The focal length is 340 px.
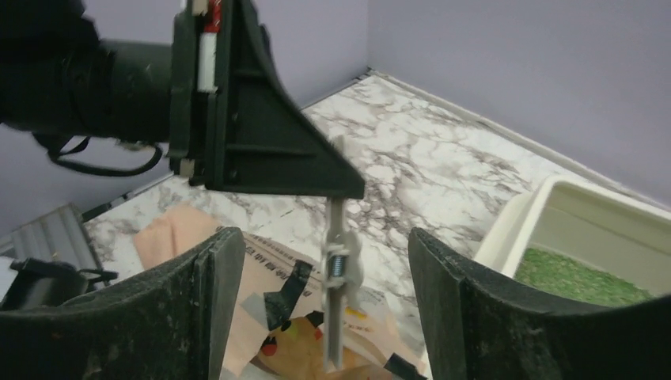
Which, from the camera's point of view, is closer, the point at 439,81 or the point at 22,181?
the point at 22,181

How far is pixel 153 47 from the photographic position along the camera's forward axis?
18.2 centimetres

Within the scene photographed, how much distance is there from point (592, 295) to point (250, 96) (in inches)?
19.31

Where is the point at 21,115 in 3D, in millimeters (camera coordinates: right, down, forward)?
(-167, -41, 180)

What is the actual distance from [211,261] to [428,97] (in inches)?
30.30

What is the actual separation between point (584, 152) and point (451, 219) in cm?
29.9

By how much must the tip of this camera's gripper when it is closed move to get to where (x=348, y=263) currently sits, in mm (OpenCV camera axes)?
(12, 22, 49)

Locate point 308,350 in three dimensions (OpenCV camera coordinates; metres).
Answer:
(-0.028, 0.154, 0.333)

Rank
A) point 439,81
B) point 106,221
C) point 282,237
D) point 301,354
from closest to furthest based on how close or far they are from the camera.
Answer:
point 301,354 < point 282,237 < point 106,221 < point 439,81

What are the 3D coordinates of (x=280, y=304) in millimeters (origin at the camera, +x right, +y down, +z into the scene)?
(-48, 94, 288)

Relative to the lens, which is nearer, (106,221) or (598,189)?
(598,189)

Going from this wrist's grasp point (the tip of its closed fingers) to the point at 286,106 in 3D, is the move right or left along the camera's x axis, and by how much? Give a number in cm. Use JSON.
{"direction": "left", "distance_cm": 2.2}

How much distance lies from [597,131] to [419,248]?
62.8 cm

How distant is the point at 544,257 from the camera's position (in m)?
0.48

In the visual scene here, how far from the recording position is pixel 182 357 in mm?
91

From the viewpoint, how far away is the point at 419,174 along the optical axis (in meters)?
0.62

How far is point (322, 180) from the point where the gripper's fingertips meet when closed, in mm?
49

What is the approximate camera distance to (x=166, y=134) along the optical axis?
186 millimetres

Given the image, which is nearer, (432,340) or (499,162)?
(432,340)

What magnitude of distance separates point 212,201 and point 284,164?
0.46 meters

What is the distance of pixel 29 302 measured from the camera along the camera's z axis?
13.02 inches

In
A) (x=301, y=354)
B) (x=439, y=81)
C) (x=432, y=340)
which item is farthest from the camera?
(x=439, y=81)

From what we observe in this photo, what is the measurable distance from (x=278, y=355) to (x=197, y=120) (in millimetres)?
258

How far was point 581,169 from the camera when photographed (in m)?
0.62

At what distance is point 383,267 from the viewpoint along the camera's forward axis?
0.50 meters

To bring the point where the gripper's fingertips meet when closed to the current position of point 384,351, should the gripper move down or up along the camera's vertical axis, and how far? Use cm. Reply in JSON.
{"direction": "down", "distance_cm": 10.5}

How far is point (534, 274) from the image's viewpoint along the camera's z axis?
458mm
